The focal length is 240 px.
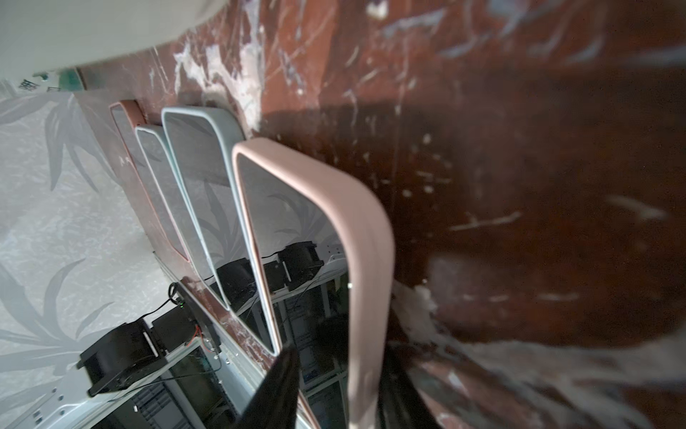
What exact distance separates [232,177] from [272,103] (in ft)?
0.118

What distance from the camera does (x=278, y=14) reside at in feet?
0.220

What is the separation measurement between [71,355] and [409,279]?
35.07 inches

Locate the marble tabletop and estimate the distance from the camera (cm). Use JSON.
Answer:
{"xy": [519, 186], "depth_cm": 4.5}

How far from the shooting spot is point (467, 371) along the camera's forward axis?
0.232ft

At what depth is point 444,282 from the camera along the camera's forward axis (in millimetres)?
64

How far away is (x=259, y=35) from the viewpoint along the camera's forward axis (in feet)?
0.245

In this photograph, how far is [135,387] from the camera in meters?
0.400

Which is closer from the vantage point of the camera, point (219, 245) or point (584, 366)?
point (584, 366)

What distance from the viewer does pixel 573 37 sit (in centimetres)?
3.4

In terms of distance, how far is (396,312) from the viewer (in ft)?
0.270

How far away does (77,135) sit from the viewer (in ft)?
1.789

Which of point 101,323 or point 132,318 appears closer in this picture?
point 101,323

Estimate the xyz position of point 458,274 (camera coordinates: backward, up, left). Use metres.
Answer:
(-0.061, -0.014, -0.031)

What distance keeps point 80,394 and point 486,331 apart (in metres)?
0.543

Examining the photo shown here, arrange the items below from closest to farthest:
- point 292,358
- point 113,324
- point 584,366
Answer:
point 584,366 → point 292,358 → point 113,324

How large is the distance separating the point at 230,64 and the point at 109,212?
732mm

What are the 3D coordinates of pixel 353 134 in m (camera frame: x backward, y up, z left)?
(-0.066, 0.021, -0.005)
